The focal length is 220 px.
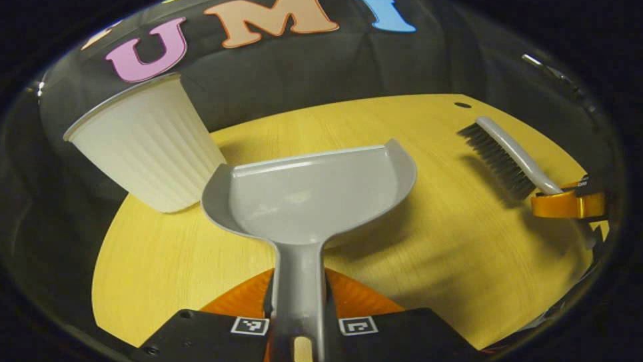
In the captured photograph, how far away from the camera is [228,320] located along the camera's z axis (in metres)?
0.060

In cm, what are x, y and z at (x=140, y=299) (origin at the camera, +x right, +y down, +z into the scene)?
(-24.0, 17.6, 15.7)

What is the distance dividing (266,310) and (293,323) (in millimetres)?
18

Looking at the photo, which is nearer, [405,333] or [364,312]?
[405,333]

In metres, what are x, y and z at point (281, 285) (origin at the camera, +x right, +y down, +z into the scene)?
(-0.021, 0.065, 0.102)

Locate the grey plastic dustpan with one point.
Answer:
(310, 197)

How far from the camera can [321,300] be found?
0.086 m

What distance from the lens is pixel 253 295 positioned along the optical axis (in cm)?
9.0

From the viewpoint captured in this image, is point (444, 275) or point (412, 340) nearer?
point (412, 340)

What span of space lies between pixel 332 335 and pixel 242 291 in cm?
5.8

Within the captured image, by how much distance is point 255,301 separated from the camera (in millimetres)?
84

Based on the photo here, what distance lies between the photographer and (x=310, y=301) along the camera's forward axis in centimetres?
9.6

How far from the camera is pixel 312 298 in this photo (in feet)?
0.319

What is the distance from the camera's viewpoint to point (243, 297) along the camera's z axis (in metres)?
0.087

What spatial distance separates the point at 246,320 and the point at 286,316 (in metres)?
0.031

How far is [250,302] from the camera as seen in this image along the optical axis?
83mm

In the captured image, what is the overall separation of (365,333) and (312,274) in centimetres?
5.9
